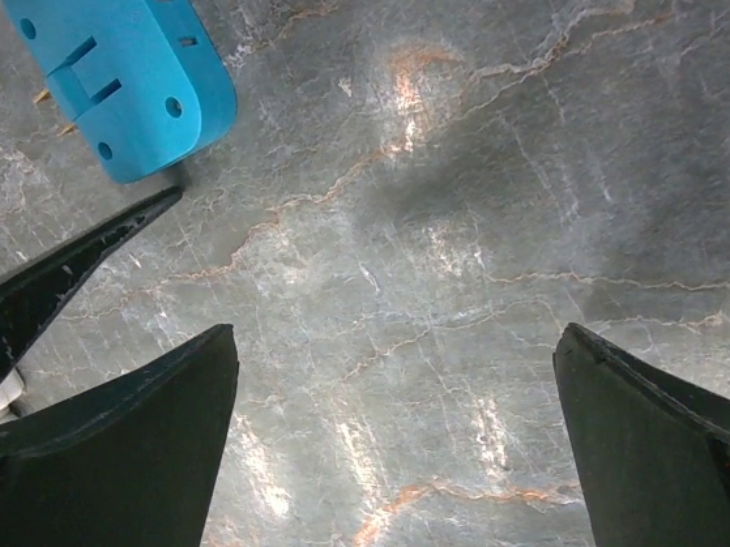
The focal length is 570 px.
Quick check: how far is the spot at 293,118 from the spot at 691,84? Answer in mm. Answer: 104
How far is the spot at 691,84 from me, looking through this camera? Answer in mm. Answer: 117
distance from camera to the spot at 180,362? Answer in mm. Answer: 115
Tell me the distance from the camera to the spot at 171,410. Answer in mm. Answer: 108
